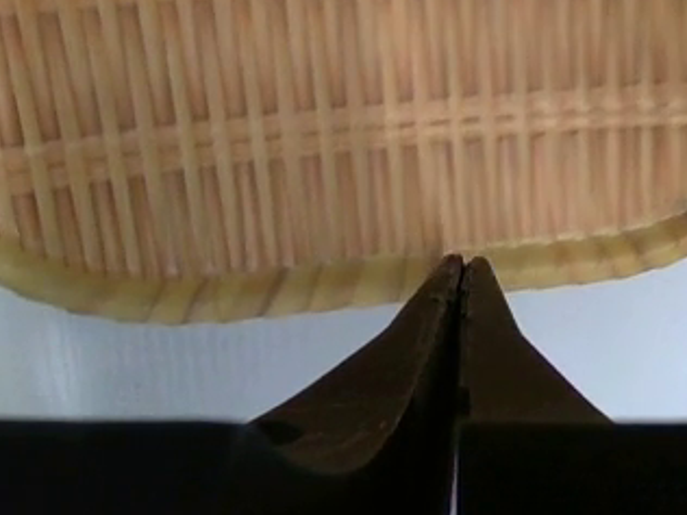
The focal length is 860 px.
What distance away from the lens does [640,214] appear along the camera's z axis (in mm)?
195

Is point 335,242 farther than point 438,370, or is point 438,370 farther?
point 335,242

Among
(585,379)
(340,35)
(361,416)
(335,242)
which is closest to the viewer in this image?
(361,416)

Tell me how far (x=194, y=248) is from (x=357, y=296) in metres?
0.037

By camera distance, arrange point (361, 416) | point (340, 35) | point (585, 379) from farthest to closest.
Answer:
1. point (585, 379)
2. point (340, 35)
3. point (361, 416)

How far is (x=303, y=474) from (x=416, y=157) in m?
0.148

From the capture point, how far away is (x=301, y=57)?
175 millimetres

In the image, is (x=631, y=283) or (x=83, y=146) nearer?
(x=83, y=146)

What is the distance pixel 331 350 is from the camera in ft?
0.694

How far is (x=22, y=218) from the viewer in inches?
7.47

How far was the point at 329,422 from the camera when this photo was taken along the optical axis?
81 mm

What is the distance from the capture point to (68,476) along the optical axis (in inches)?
1.42

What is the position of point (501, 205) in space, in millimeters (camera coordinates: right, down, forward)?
(36, -12, 194)

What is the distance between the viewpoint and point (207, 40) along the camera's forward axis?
0.174 metres

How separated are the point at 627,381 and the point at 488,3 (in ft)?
0.361

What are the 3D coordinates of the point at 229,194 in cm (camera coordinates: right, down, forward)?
(-2.4, -1.4, 19.0)

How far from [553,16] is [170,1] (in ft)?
0.253

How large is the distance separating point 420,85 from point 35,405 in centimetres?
11.6

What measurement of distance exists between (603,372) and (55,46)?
0.492ft

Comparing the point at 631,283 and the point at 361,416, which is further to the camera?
the point at 631,283

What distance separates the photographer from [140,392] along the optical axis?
21.5 cm

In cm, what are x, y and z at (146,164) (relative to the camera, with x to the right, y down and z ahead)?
(-4.0, -2.0, 18.6)

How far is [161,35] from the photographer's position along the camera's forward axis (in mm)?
172
